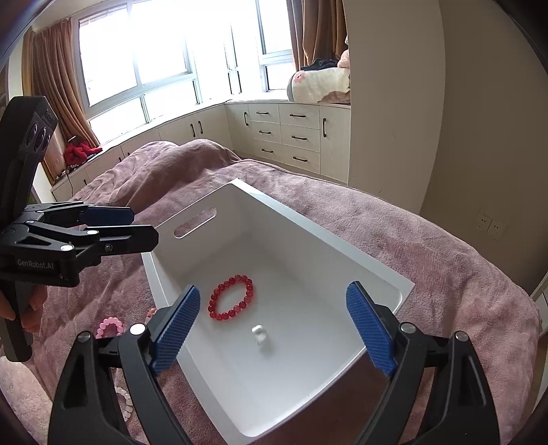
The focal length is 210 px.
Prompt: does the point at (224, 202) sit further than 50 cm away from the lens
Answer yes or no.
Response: no

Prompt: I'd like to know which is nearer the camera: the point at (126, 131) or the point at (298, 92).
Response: the point at (298, 92)

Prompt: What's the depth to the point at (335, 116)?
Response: 112.7 cm

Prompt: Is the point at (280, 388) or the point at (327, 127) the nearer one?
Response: the point at (280, 388)

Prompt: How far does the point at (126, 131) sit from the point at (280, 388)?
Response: 251.5 cm

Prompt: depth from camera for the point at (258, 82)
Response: 212.0 cm

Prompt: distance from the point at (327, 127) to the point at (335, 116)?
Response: 10.5 cm

